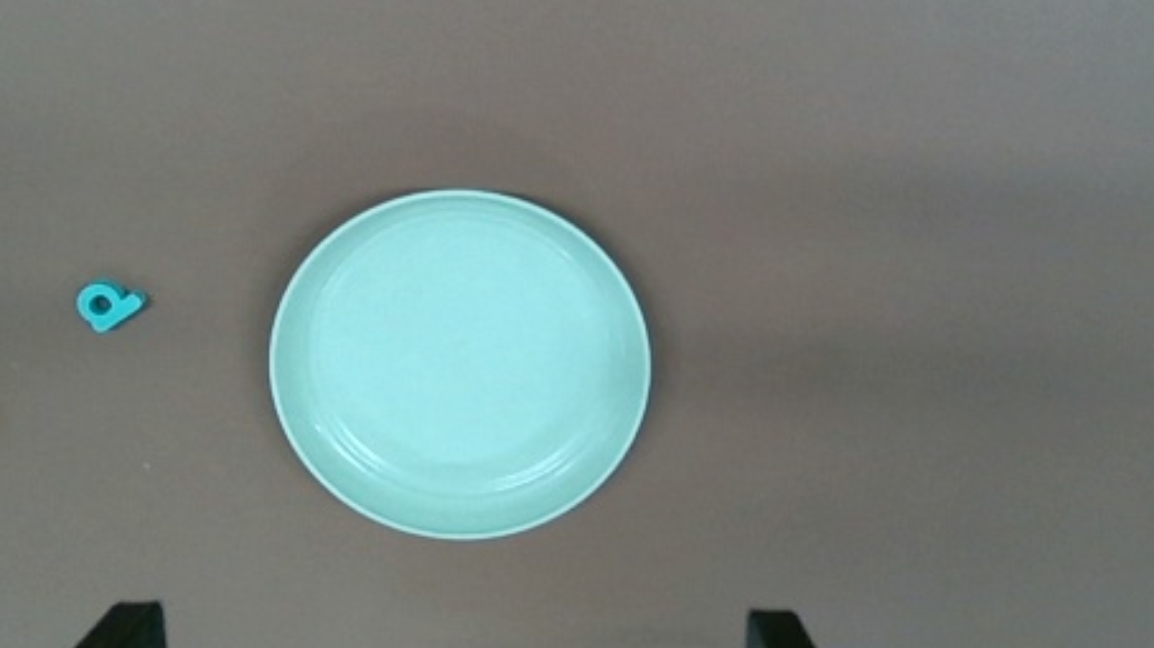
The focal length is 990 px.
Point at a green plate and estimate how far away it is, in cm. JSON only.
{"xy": [461, 364], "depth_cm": 53.5}
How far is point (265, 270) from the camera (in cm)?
52.1
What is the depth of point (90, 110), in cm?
49.4
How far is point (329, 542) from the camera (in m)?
0.57
